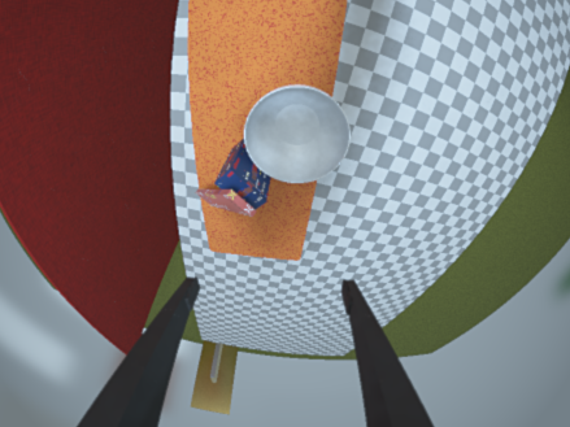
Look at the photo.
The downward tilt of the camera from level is 49 deg.
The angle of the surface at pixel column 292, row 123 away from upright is 90 deg.
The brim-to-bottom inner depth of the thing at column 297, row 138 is 5.1 centimeters.
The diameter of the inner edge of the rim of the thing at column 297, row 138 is 13.7 centimeters.
